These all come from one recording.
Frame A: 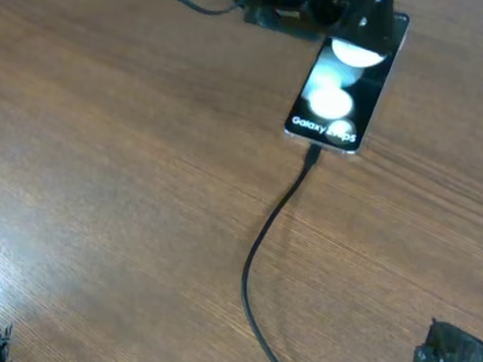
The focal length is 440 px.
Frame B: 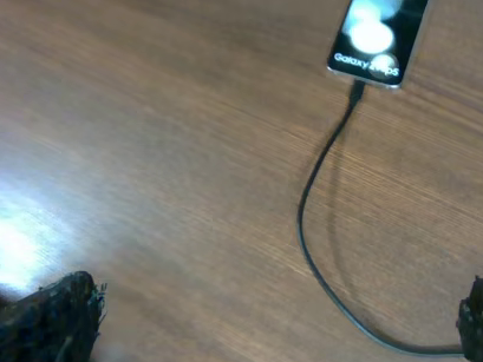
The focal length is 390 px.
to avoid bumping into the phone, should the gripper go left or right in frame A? left
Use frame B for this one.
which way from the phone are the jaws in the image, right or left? left
